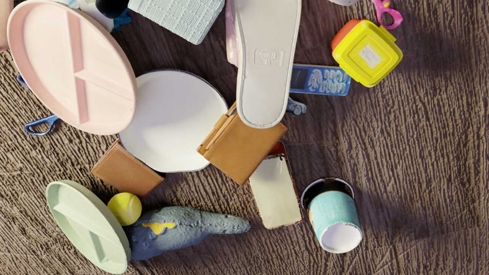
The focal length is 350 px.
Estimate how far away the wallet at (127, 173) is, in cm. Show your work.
Edge pixels: (103, 154), (149, 193)
True size ~ 12.0 cm
Size in the image = sqrt((149 - 103)**2 + (193 - 154)**2) = 60 px
Depth = focal length * true size / size in the image = 350 * 12.0 / 60 = 70.0 cm
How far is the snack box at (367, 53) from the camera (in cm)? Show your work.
Edge pixels: (343, 26), (389, 73)
True size ~ 10.2 cm
Size in the image = sqrt((389 - 343)**2 + (73 - 26)**2) = 66 px
Depth = focal length * true size / size in the image = 350 * 10.2 / 66 = 54.1 cm
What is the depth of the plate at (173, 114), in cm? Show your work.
Edge pixels: (188, 72), (155, 171)
True size ~ 18.8 cm
Size in the image = sqrt((188 - 155)**2 + (171 - 72)**2) = 104 px
Depth = focal length * true size / size in the image = 350 * 18.8 / 104 = 63.3 cm
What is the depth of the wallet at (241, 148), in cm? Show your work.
Edge pixels: (281, 122), (234, 181)
True size ~ 13.0 cm
Size in the image = sqrt((281 - 234)**2 + (181 - 122)**2) = 75 px
Depth = focal length * true size / size in the image = 350 * 13.0 / 75 = 60.7 cm
